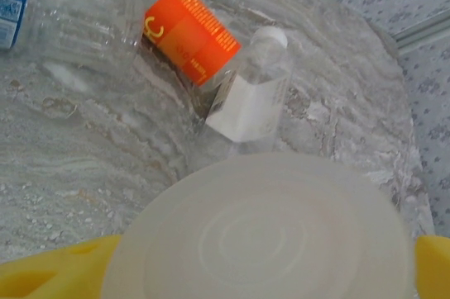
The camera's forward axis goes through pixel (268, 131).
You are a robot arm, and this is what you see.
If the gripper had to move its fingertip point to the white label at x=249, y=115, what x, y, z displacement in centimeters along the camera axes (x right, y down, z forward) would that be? [-2.0, -5.1, 22.2]
